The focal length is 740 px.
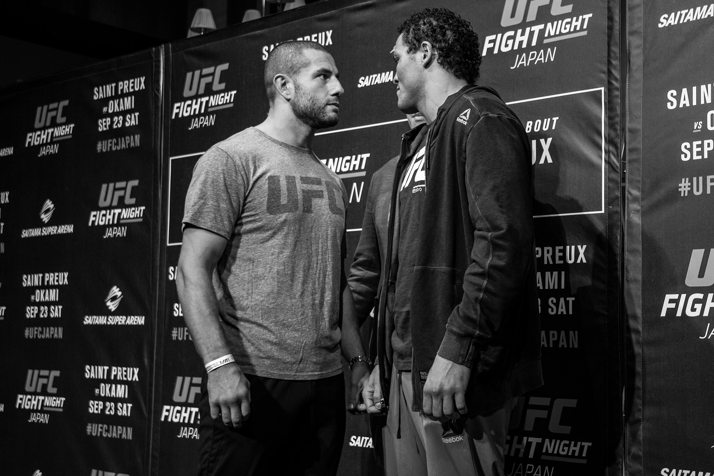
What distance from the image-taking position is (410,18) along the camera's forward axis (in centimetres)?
203

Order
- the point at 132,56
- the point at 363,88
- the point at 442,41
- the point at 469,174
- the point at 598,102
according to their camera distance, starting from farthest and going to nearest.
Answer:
1. the point at 132,56
2. the point at 363,88
3. the point at 598,102
4. the point at 442,41
5. the point at 469,174

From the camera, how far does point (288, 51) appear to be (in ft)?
7.49

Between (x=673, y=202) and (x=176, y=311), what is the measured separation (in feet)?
7.76

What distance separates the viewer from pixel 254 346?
1.94 meters

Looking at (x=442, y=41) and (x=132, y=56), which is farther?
(x=132, y=56)

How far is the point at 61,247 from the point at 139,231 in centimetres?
66

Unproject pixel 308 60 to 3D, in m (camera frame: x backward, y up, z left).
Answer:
(-2.26, 0.54, 0.15)

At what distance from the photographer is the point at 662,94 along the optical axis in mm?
2293

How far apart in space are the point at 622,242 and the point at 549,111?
0.52 meters

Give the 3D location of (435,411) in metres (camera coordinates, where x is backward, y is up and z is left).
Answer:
(-1.61, -0.38, -0.17)

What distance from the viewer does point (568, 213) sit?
2.41 m

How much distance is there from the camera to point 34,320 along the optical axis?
4270mm

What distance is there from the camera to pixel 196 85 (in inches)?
147

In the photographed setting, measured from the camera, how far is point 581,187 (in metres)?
2.40

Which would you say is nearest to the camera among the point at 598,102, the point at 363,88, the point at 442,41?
the point at 442,41

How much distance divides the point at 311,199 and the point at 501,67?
1021mm

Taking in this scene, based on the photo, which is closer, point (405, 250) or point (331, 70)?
point (405, 250)

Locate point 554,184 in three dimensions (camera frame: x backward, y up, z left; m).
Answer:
(-2.46, 0.18, -0.66)

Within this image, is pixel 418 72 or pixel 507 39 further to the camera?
pixel 507 39

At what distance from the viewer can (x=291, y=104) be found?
7.26 feet

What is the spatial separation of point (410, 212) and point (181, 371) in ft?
6.87

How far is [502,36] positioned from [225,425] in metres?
1.70
